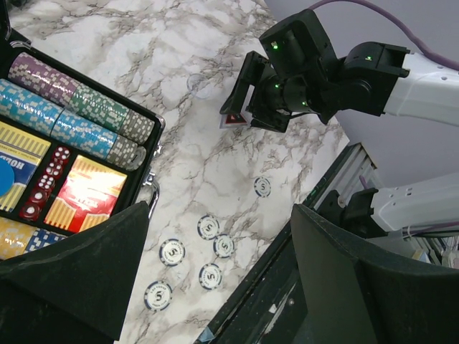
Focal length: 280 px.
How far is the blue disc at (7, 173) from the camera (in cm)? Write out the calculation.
Physical span ≈ 3.5 cm
Edge pixels: (7, 161), (7, 193)
Span in the image = 193 - 161 = 32 px
Depth = focal length × physical span / span in the image = 280 × 3.5 / 32 = 30.6 cm
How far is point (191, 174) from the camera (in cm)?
47.1
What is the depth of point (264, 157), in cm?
57.4
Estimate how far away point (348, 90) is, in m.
0.324
